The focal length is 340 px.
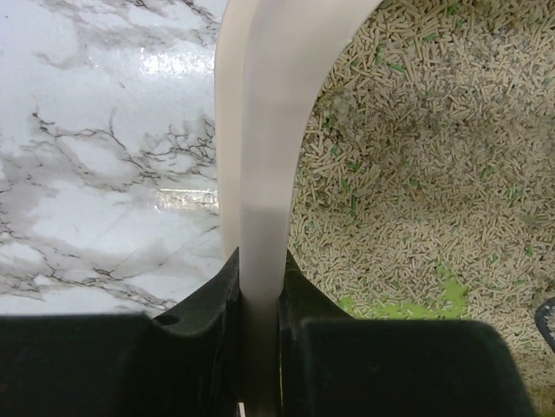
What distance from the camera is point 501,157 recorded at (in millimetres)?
213

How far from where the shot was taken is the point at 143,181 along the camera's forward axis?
0.793 feet

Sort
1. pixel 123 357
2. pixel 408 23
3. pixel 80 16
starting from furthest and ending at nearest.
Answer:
pixel 80 16 → pixel 408 23 → pixel 123 357

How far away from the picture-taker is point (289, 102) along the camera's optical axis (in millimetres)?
84

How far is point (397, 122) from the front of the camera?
207mm

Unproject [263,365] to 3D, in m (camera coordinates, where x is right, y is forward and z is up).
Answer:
(-0.005, 0.103, -0.047)

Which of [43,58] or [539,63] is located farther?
[43,58]

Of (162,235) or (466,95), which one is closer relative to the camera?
(466,95)

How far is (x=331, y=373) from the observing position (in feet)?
0.111

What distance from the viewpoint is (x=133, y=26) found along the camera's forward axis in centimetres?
21.0

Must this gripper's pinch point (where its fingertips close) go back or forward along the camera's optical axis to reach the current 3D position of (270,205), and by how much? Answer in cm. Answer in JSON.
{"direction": "back", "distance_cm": 5.7}

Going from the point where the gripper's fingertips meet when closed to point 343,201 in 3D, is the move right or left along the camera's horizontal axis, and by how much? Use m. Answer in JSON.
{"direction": "right", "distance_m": 0.049}

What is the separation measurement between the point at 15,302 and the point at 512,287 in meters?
0.393

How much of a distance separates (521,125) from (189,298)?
0.725ft

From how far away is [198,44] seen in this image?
211 millimetres

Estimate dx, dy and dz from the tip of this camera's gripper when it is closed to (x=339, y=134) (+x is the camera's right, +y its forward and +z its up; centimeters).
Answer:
(4.3, 6.1, 6.7)

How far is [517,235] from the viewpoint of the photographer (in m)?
0.231

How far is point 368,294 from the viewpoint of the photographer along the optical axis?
0.256 metres

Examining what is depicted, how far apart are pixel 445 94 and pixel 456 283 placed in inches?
5.24

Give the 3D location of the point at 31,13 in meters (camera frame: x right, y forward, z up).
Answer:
(-0.155, 0.210, 0.124)

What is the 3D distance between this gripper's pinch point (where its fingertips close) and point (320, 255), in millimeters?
104

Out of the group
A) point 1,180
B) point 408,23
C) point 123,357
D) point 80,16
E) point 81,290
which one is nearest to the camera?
point 123,357

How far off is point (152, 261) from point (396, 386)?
0.258 meters

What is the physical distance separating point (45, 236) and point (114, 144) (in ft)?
0.317

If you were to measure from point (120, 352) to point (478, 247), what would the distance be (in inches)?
10.03

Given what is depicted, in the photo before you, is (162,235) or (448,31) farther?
(162,235)

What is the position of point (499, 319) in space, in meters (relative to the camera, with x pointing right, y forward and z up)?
(0.163, 0.250, -0.079)
